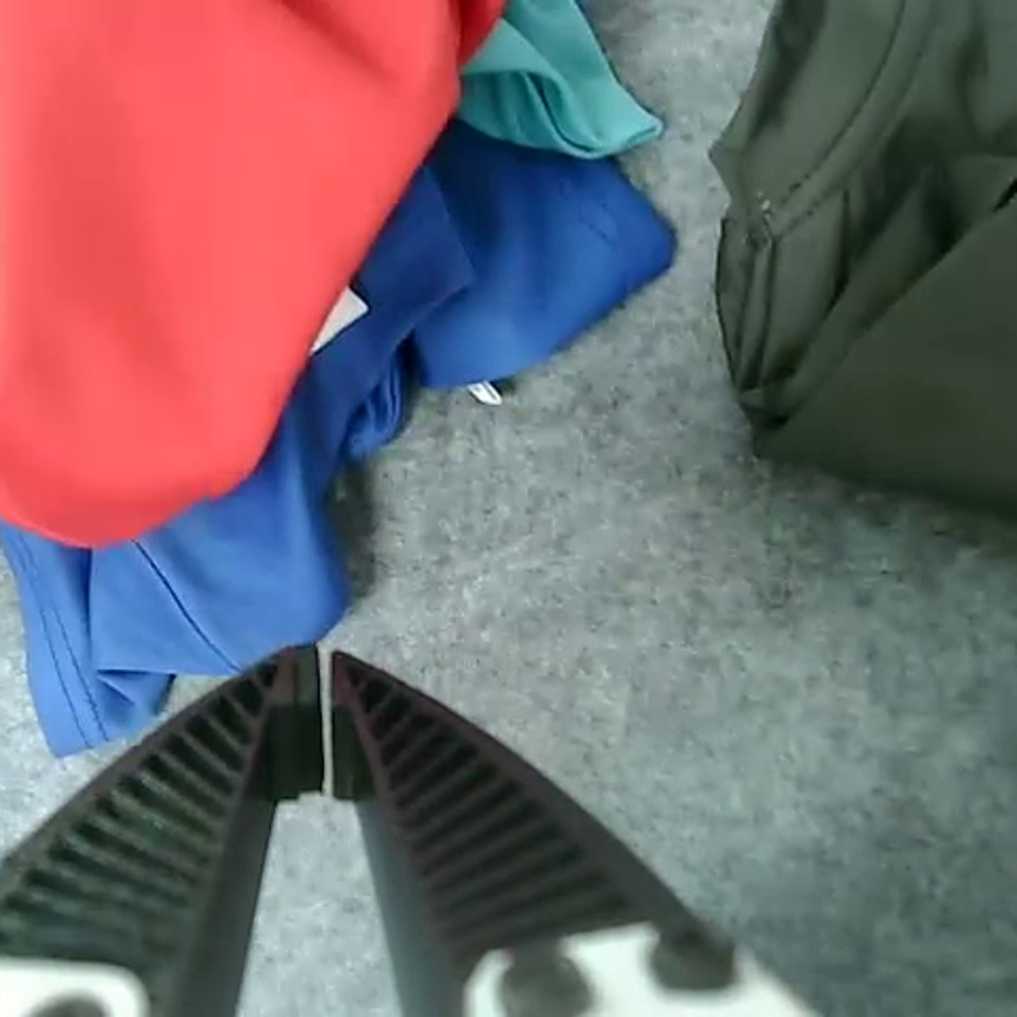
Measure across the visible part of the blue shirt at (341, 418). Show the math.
Actual size: about 21.6 cm
Opposite edges: (30, 685), (624, 176)
Size in pixels = sqrt((624 - 30)^2 + (685 - 176)^2) = 782 px
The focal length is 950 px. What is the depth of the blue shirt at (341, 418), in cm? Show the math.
Distance = focal length * actual size / size in pixels = 950 * 21.6 / 782 = 26.2 cm
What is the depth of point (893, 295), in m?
0.223
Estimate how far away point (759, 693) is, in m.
0.239
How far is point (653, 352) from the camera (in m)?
0.252
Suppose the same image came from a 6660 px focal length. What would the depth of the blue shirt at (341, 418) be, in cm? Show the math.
Distance = focal length * actual size / size in pixels = 6660 * 21.6 / 782 = 184.0 cm
